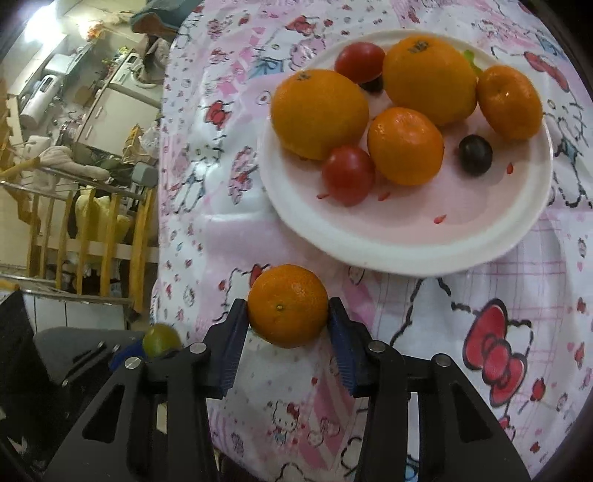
In camera coordinates, the wooden rack near [93, 223] has a depth of 1.19 m.
The depth of the white plate near [408, 245] is 0.10 m.
The point at [107, 319] and the wooden rack near [93, 223] are 0.87 m apart.
Taking depth into account, the small orange near [288, 305] and the point at [354, 201] are 0.07 m apart.
